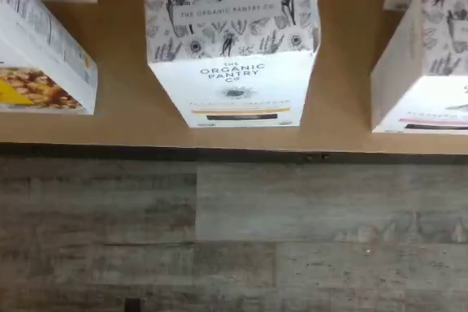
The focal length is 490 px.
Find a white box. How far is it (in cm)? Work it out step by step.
Pixel: (231, 61)
Endpoints: (149, 63), (313, 63)
Span in pixels = 313 - 149 = 164 px
Physical span: about 12.0 cm
Depth = focal length * physical span / span in pixels = 490 * 12.0 / 164 = 35.9 cm
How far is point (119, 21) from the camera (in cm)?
54.7
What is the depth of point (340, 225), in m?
0.586
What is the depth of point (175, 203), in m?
0.597
